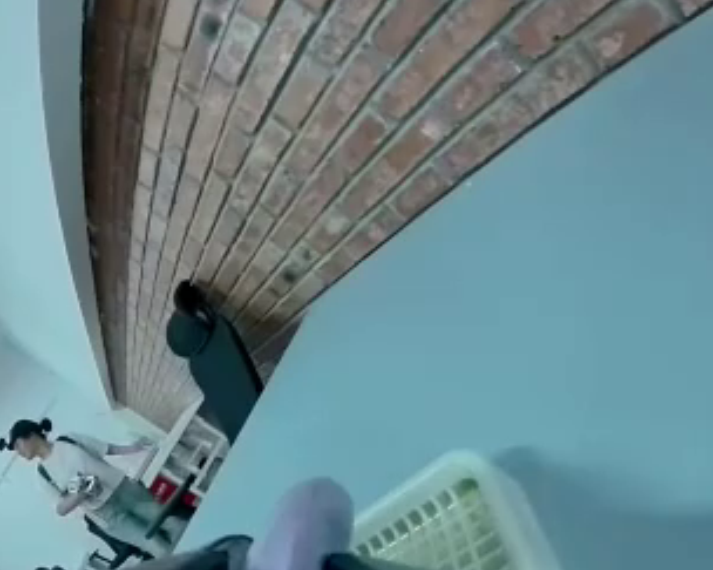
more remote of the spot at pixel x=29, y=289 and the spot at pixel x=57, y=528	The spot at pixel x=57, y=528.
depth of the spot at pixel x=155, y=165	0.715 m.
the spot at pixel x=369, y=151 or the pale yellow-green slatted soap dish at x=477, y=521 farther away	The spot at pixel x=369, y=151.
